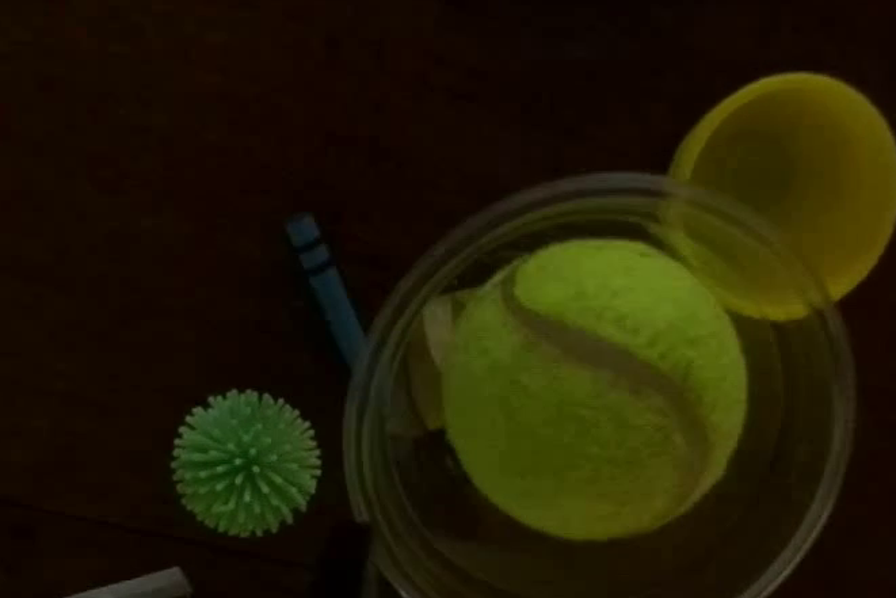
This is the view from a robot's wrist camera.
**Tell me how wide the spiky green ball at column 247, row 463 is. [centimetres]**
around 3.8 centimeters

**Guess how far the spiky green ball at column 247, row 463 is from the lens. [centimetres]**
around 26.6 centimeters

